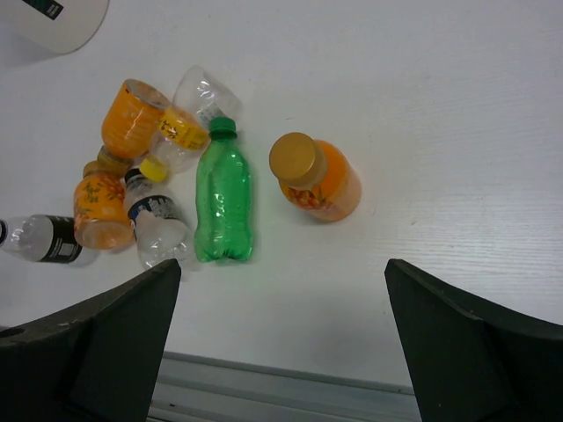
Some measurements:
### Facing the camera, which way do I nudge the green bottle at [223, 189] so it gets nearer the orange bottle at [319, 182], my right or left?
Left

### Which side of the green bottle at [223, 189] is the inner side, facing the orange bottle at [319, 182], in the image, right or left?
Right

